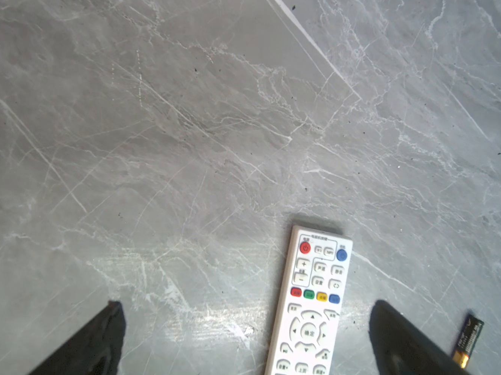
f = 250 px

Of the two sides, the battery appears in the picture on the right.
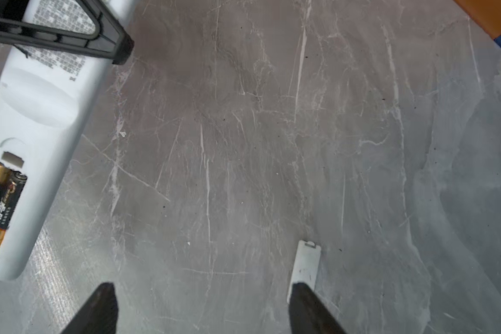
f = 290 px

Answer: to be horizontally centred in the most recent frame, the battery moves right.
